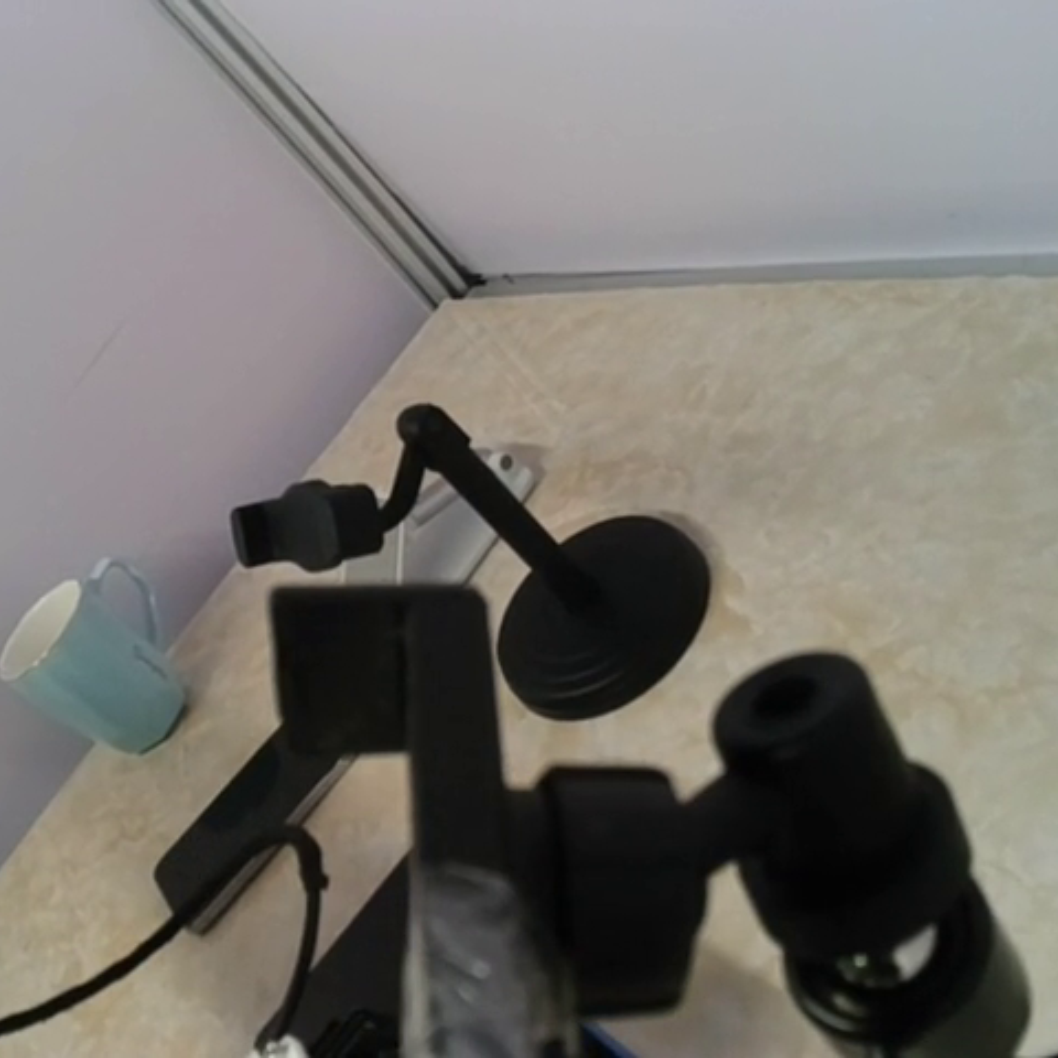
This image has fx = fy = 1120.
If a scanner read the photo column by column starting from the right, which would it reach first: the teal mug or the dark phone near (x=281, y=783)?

the dark phone

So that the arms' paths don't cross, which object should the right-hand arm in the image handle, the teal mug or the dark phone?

the dark phone

